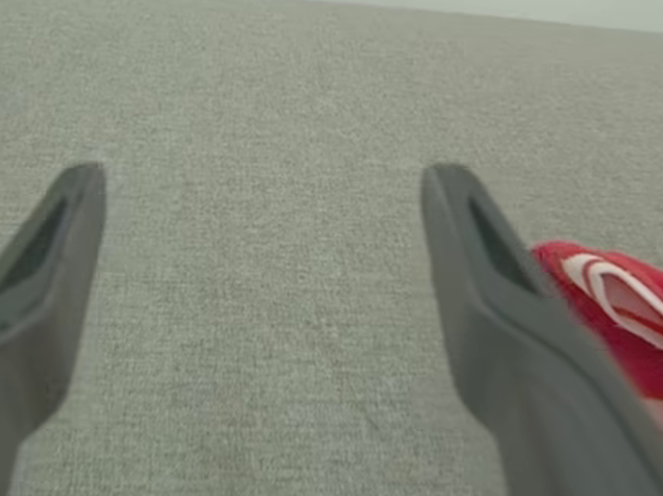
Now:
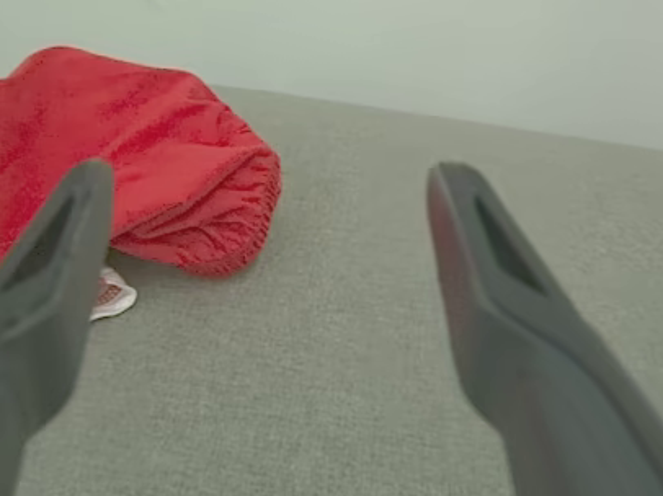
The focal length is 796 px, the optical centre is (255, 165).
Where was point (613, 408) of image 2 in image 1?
on the gripper
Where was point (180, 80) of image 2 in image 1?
out of view
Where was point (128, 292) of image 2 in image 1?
out of view
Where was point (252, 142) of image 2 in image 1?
out of view
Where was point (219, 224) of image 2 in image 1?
out of view
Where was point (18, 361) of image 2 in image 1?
on the gripper
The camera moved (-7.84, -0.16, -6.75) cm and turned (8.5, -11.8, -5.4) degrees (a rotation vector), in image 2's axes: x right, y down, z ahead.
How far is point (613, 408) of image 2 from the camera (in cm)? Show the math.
Match in image 1: it moves with the camera, so can't triangulate
Estimated depth ≈ 7.3 cm
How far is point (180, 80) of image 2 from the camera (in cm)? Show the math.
Match in image 1: out of view, so can't triangulate
Estimated depth ≈ 36.4 cm
